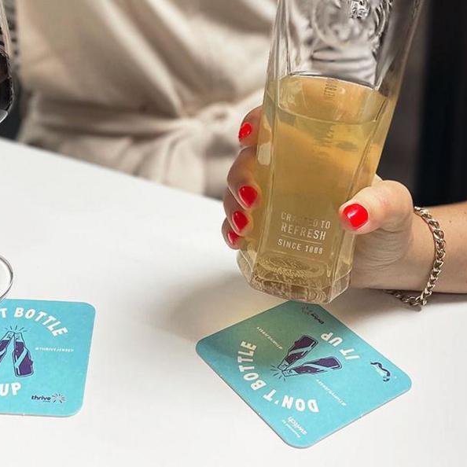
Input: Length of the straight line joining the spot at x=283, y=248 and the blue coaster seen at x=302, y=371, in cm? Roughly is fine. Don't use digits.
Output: seven centimetres
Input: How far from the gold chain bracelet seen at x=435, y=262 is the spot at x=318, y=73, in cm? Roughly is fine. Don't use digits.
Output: fifteen centimetres
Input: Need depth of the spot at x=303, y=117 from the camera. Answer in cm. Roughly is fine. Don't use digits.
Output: sixty-seven centimetres
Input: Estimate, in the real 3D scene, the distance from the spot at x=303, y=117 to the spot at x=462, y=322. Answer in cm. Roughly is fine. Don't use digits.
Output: eighteen centimetres
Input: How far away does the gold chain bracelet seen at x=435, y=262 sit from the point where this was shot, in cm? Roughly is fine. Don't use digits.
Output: seventy-six centimetres
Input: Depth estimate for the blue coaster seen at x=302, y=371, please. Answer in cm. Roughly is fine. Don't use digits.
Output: seventy-one centimetres
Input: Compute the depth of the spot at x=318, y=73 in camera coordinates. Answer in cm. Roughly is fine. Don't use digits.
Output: sixty-nine centimetres
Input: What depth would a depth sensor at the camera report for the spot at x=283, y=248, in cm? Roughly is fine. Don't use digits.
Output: seventy-one centimetres
